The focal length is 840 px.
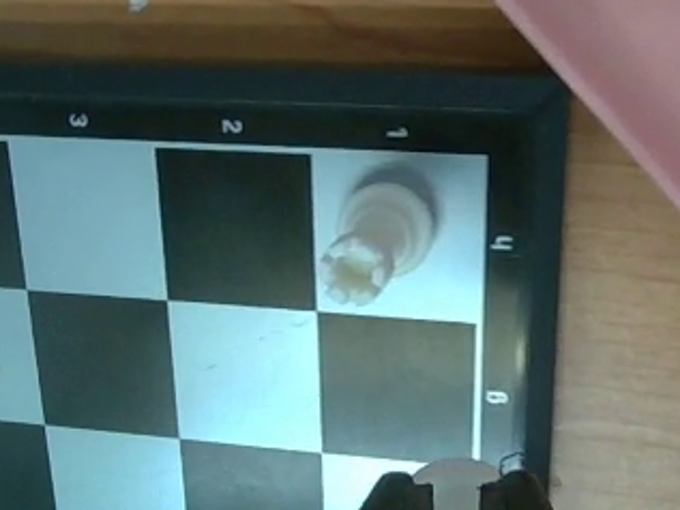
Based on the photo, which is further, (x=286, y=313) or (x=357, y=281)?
(x=286, y=313)

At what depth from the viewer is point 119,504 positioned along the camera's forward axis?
19.6 cm

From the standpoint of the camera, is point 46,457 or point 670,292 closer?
point 670,292

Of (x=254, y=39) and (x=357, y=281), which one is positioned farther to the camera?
(x=254, y=39)

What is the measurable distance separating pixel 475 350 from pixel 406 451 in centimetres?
2.7

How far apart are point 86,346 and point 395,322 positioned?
2.65 inches

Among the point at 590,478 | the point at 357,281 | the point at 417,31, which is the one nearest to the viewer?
the point at 357,281

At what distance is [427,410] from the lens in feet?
0.552

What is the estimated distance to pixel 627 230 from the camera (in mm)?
162

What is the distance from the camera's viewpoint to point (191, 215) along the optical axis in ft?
0.555

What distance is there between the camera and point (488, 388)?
163 mm

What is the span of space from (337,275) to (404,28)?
0.056m

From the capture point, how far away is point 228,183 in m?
0.165

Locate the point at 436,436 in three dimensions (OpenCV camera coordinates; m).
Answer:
(0.020, 0.036, 0.169)

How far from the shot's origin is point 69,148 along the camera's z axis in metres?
0.172

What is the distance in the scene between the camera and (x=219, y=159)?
0.538 ft

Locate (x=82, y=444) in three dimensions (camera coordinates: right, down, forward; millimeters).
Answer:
(-55, 41, 194)

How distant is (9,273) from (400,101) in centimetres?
9.2

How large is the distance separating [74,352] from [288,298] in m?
0.051

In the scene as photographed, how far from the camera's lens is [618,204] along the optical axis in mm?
161

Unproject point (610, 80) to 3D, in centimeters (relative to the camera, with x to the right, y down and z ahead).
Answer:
(4.9, -3.2, 14.7)

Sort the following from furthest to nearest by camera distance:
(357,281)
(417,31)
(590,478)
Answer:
(590,478) > (417,31) > (357,281)

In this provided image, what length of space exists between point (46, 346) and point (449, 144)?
9.8 centimetres
